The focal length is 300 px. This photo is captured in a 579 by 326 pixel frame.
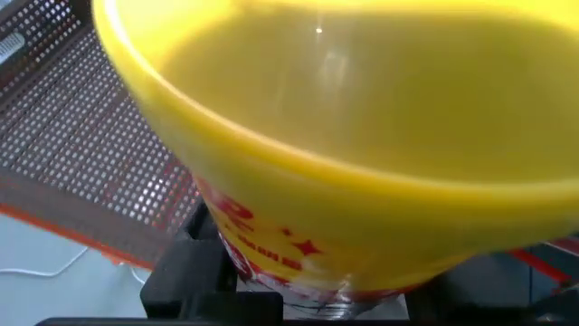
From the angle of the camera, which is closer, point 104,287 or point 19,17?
point 19,17

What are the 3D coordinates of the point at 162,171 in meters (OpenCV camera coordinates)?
(-0.171, 0.006, 0.398)

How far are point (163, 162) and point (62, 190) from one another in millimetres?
125

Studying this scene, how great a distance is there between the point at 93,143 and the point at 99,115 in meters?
0.047

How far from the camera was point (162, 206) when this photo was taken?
37.7 cm

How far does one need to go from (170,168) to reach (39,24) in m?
0.306

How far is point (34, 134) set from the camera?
0.405m

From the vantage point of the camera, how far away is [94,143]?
0.408m

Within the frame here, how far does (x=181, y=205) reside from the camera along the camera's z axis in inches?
14.96

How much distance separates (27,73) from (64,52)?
0.200 feet

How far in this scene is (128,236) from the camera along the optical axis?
35.4 centimetres

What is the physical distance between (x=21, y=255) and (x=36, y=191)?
1.060 meters

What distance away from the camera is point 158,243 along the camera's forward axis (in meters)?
0.355

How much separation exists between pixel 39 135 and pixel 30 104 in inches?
2.23

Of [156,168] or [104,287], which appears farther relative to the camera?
[104,287]

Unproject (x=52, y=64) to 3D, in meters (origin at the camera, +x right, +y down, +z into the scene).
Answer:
(-0.364, -0.158, 0.451)

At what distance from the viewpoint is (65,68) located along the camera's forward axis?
45.3cm

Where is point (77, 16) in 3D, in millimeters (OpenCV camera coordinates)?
(-345, -245, 478)

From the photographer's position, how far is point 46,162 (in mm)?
389

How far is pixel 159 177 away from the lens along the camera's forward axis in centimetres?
39.5
